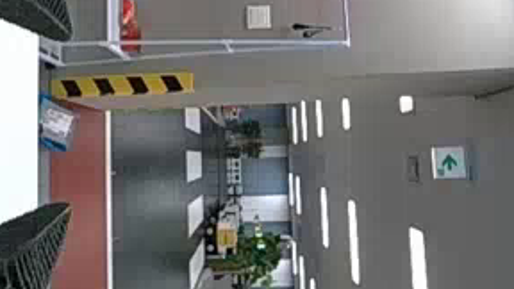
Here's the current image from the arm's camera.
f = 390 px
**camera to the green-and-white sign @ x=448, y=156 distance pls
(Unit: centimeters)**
Looks like 279.0 centimeters.

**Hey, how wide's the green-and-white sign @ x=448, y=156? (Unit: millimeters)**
Roughly 232 millimeters.

